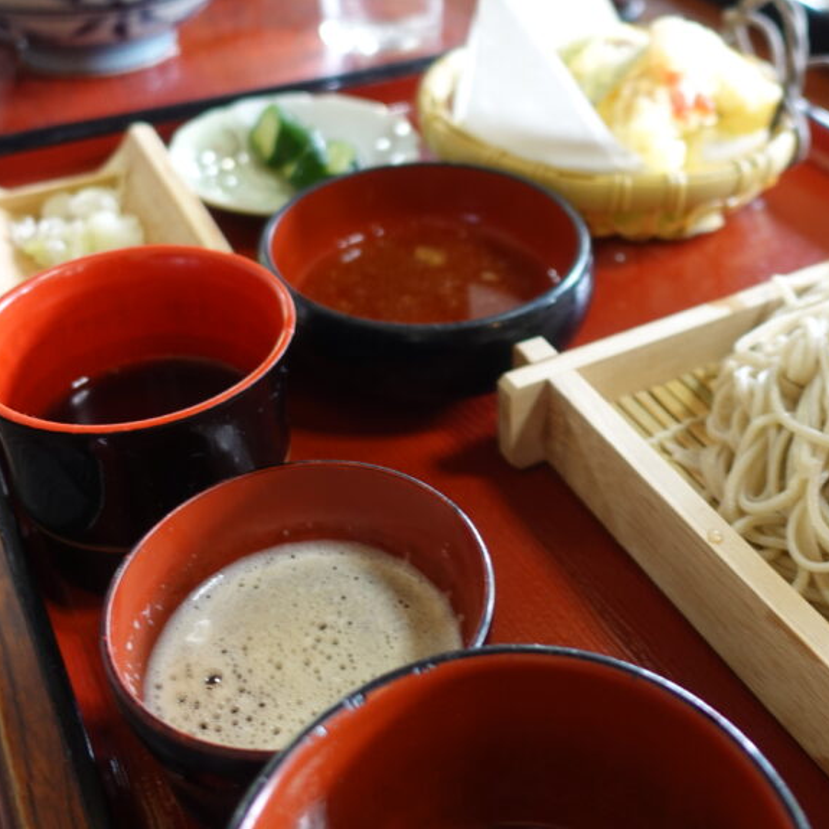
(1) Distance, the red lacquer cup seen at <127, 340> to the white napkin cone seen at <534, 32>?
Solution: 19.0 cm
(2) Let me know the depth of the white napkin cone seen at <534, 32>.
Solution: 52.1 cm
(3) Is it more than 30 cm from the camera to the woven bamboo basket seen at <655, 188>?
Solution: yep
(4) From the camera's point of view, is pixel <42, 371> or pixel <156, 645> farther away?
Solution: pixel <42, 371>
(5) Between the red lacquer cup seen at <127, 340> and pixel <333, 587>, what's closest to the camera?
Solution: pixel <333, 587>
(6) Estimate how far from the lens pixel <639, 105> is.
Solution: 52.7 cm
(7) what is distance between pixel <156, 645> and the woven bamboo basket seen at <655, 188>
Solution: 24.8 cm
